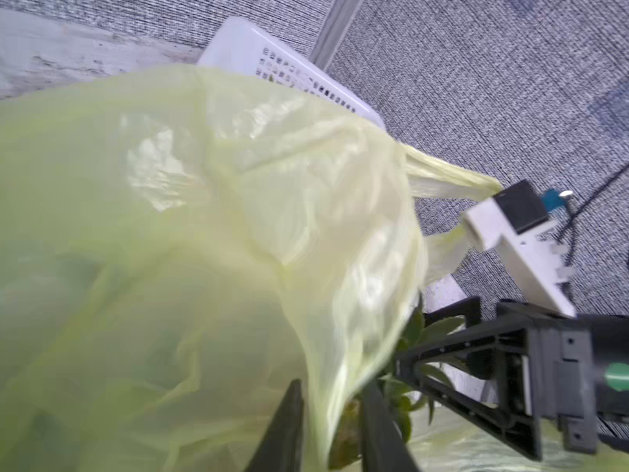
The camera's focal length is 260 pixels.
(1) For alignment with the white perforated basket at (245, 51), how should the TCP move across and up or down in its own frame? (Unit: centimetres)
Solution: Left by 11.8 cm, then up by 14.3 cm.
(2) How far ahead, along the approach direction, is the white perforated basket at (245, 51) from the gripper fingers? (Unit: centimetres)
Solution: 38.9 cm.
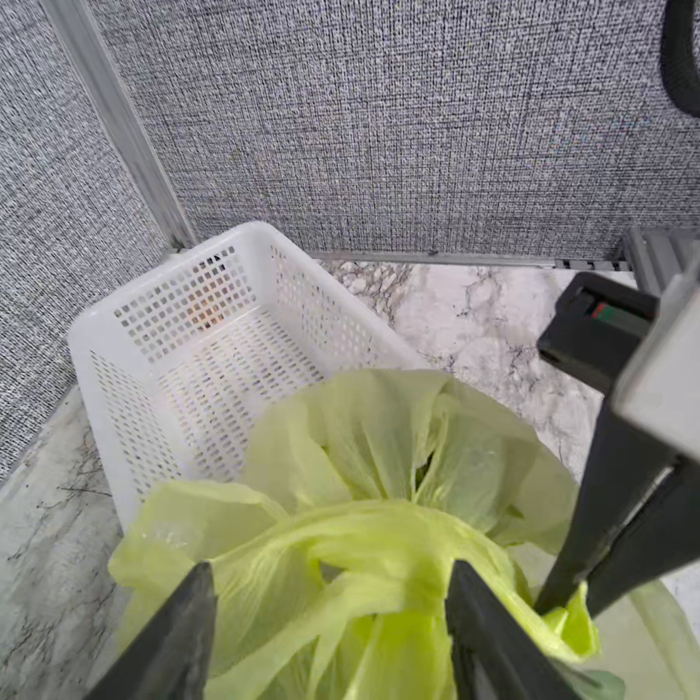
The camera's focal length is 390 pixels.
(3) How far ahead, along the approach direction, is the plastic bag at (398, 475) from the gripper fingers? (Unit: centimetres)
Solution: 6.6 cm.
